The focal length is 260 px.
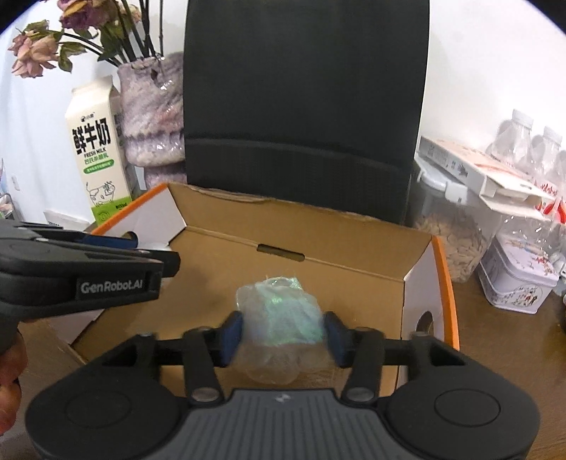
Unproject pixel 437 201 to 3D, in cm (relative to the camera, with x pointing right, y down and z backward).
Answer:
(15.1, -5.3, -22.5)

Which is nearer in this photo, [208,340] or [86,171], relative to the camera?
[208,340]

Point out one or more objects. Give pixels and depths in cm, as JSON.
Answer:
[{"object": "crumpled iridescent wrap", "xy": [281, 318], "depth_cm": 12.8}]

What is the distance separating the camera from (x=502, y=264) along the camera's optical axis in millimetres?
230

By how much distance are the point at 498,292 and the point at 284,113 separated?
0.311 m

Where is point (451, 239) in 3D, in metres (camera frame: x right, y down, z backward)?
(0.182, -0.017, -0.244)

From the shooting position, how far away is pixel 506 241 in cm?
24.4

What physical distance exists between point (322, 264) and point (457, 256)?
0.529ft

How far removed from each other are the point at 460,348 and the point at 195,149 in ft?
1.184

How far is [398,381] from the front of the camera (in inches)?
6.95

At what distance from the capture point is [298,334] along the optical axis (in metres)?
0.123

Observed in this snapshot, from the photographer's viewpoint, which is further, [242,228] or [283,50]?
[242,228]

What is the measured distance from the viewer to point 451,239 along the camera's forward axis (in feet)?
0.800

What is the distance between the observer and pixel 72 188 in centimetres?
60.0

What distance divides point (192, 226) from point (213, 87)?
183 mm

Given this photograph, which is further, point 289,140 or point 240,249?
point 240,249

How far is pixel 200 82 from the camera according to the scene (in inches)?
9.14

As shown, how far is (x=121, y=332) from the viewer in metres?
0.215
